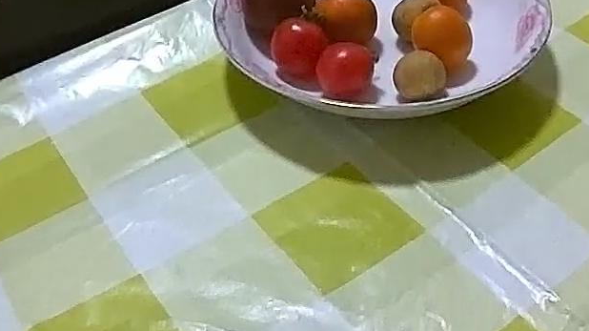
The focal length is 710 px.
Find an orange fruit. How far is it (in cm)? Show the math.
Position in the image: (440, 30)
Endpoints: (418, 15), (469, 53)
Size in pixels = √((469 - 418)² + (53 - 15)²) = 64 px
Real size ≈ 3.2 cm
Depth = focal length · real size / size in pixels = 710 · 3.2 / 64 = 35.5 cm
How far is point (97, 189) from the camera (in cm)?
35.1
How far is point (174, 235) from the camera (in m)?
0.322
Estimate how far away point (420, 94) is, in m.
0.338
